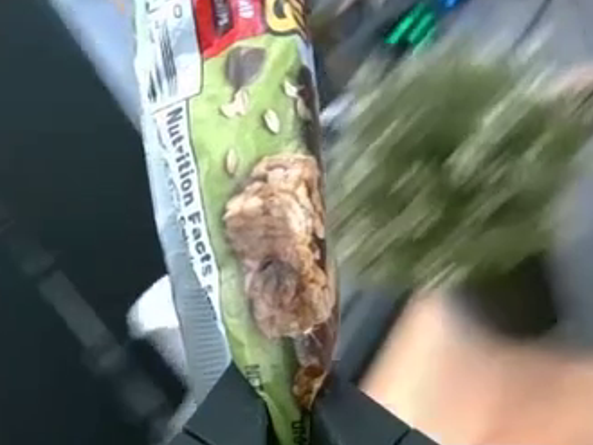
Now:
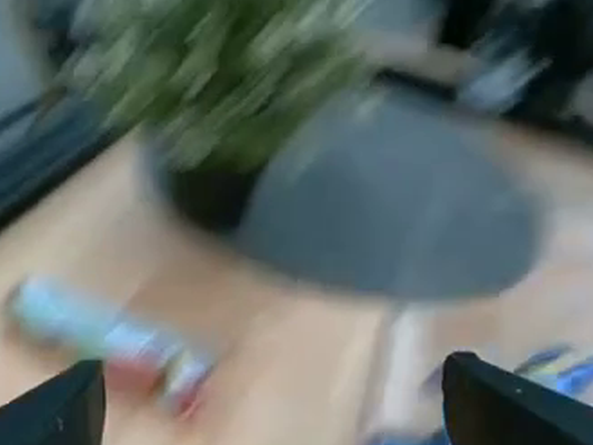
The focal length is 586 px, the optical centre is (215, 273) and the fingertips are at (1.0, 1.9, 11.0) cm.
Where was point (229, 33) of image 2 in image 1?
[435, 167]
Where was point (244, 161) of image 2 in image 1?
[509, 261]
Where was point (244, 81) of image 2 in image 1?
[468, 195]
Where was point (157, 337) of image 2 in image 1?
out of view
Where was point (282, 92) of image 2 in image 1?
[510, 181]
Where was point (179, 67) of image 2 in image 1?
[398, 218]
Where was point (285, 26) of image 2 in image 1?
[477, 133]
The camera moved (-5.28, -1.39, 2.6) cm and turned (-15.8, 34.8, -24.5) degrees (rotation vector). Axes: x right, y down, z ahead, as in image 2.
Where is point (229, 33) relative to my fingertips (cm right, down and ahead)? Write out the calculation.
Match in image 1: (435, 167)
Lens distortion: small
Without the rotation = (435, 167) rotated by (15.8, -34.8, 24.5) degrees = (139, 28)
Parallax in x = 139 - 229 = -90 px
Pixels from centre = 139 - 215 = -76 px
Depth = (focal length * move right - pixels from centre * move ahead) / parallax = (586 * (-5.28) - (-76) * 2.6) / (-90) = (-3094.08 - (-197.6)) / (-90) = -2896.48 / (-90) = 32.2 cm
Right of the camera = (x - centre x) * depth / focal length = (229 - 215) * 32.2 / 586 = 0.8 cm
Down from the camera = (y - centre y) * depth / focal length = (33 - 273) * 32.2 / 586 = -13.2 cm
Offset = (right, down, depth) - fingertips = (0.8, -13.2, 32.2) - (1.0, 1.9, 11.0) = (-0.2, -15.1, 21.2) cm
Between the fingers? no
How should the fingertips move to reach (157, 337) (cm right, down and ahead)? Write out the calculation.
Match in image 1: out of view, so can't triangulate
Depth ≈ 33.6 cm
Right of the camera = (x - centre x) * depth / focal length = (157 - 215) * 33.6 / 586 = -3.3 cm
Down from the camera = (y - centre y) * depth / focal length = (337 - 273) * 33.6 / 586 = 3.7 cm
Offset = (right, down, depth) - fingertips = (-3.3, 3.7, 33.6) - (1.0, 1.9, 11.0) = (-4.3, 1.8, 22.6) cm
Between the fingers? no
